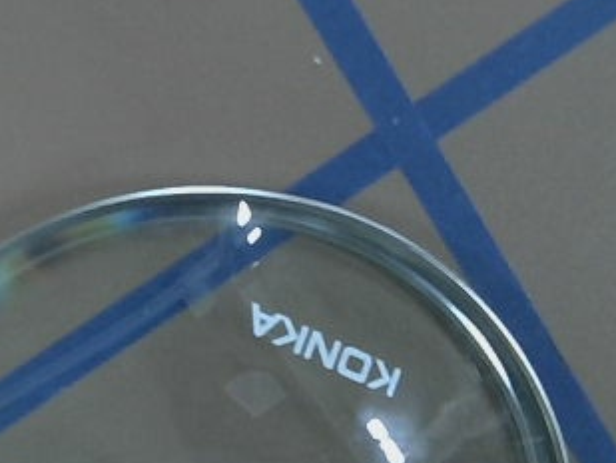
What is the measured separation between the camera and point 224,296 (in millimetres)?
232

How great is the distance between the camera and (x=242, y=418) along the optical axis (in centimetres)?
23.4

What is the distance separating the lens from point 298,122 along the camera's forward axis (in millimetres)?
231

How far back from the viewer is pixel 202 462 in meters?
0.233

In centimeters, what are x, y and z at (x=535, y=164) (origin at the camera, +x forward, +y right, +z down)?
(24.4, 5.8, -1.7)

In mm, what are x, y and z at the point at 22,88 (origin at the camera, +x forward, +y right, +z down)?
(218, -69, -34)

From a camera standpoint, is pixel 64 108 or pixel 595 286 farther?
pixel 595 286

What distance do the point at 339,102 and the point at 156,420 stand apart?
0.092 m

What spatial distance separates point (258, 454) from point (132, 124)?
0.089m

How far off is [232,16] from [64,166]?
0.180ft

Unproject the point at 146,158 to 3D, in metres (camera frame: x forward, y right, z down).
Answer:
(0.225, -0.040, -0.018)

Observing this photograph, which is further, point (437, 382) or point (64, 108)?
point (437, 382)

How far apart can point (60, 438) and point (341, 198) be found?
3.65 inches

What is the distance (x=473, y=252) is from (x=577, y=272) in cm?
2.9

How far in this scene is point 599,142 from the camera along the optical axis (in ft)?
0.809

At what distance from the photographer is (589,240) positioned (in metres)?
0.249

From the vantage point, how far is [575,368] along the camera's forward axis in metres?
0.251

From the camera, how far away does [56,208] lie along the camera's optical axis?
222 millimetres

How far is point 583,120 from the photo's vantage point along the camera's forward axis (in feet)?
0.805
